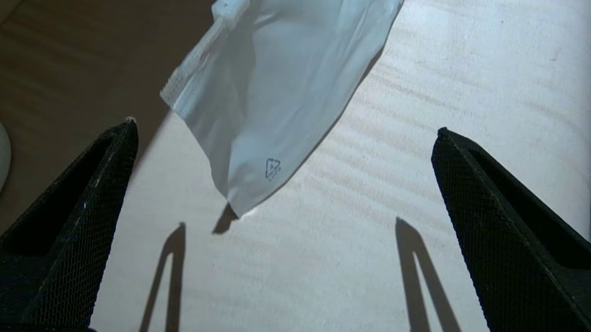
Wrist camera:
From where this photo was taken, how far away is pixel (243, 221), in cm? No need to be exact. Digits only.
19
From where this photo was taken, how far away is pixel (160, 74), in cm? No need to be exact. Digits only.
23
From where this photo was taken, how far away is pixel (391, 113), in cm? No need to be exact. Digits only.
21
